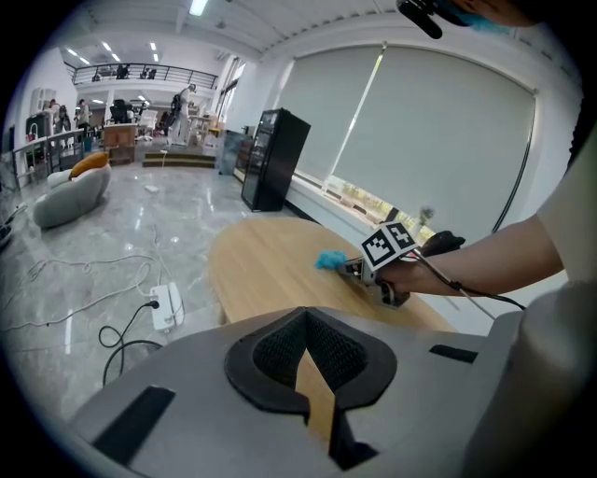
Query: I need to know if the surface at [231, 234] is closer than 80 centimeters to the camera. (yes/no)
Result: Yes
